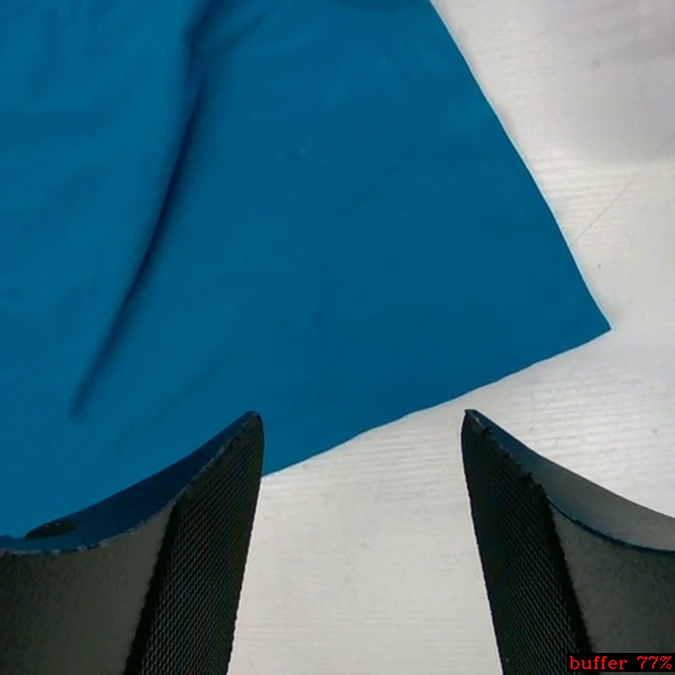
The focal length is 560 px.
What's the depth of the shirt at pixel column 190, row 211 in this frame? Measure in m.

The shirt at pixel column 190, row 211 lies at roughly 0.31 meters from the camera.

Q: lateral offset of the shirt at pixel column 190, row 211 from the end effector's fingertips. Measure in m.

The sideways correction needed to align the end effector with the shirt at pixel column 190, row 211 is 0.10 meters to the left.

